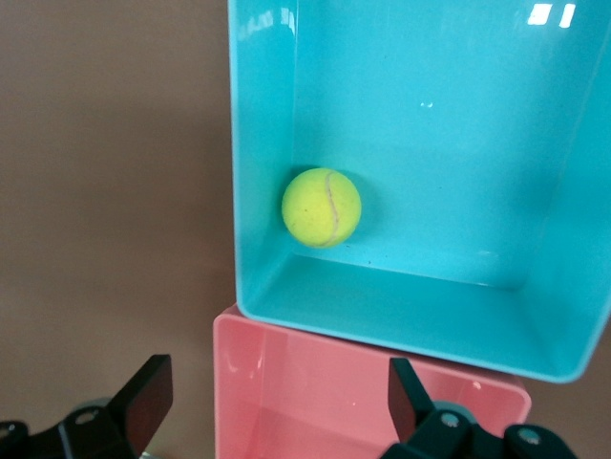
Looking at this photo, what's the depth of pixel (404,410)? 123 mm
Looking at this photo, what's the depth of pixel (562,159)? 263 mm
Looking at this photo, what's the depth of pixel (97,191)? 382 mm
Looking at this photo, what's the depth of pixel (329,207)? 274 mm
